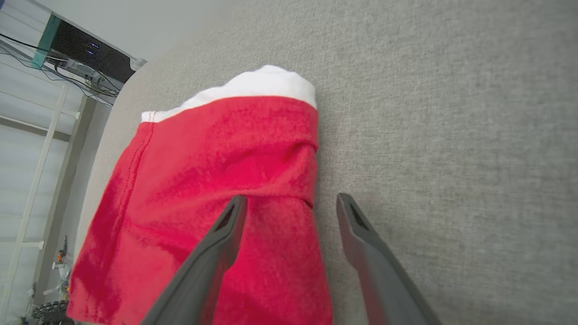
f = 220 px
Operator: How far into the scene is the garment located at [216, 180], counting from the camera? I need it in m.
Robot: The garment located at [216, 180] has a depth from the camera of 0.132m.
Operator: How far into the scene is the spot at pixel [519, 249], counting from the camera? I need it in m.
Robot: The spot at pixel [519, 249] has a depth from the camera of 0.077m.
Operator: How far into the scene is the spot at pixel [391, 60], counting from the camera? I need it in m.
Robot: The spot at pixel [391, 60] has a depth from the camera of 0.128m.
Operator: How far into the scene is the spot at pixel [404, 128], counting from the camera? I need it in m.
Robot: The spot at pixel [404, 128] has a depth from the camera of 0.112m.
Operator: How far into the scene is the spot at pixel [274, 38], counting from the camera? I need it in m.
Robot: The spot at pixel [274, 38] has a depth from the camera of 0.199m.
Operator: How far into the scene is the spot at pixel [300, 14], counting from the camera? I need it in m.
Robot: The spot at pixel [300, 14] has a depth from the camera of 0.190m.
